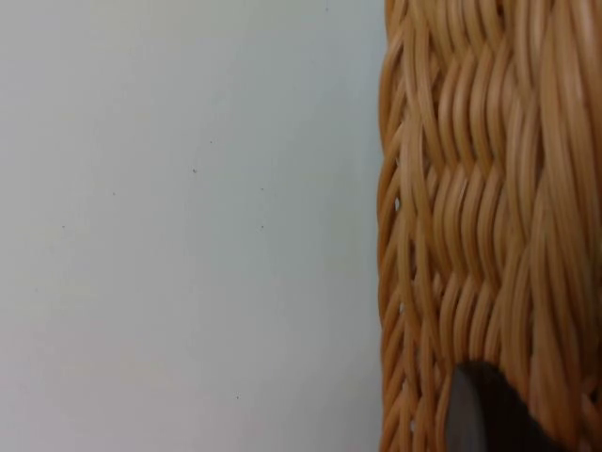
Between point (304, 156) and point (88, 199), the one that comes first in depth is point (88, 199).
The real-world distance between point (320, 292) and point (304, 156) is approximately 61 mm.
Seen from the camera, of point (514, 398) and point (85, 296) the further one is point (85, 296).
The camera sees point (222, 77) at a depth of 230 mm.
